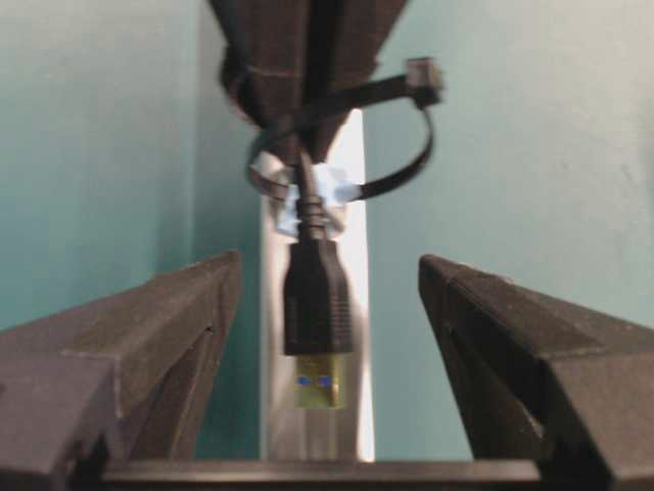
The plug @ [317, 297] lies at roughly 14.6cm from the camera.
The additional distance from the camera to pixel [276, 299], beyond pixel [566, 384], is 11.0cm.
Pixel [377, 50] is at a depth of 14.1cm.
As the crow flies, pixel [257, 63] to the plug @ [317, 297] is 5.2cm.
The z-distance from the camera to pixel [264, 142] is 14.4cm.
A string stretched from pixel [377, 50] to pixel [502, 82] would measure 10.7cm.
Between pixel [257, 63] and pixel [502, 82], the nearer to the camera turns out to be pixel [257, 63].
